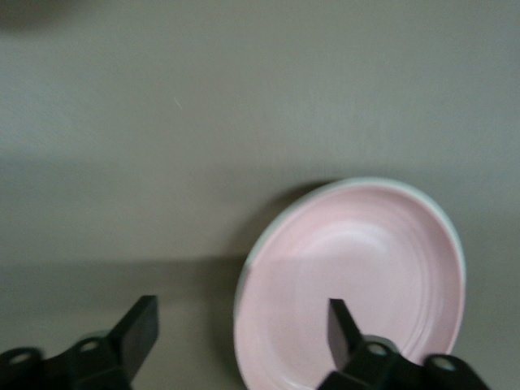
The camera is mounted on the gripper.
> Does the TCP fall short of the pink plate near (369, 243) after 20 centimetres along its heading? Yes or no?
No.
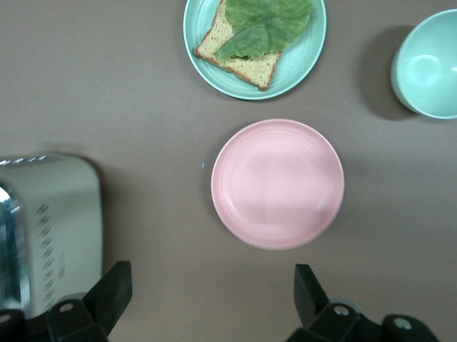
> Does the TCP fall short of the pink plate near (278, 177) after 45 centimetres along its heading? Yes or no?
No.
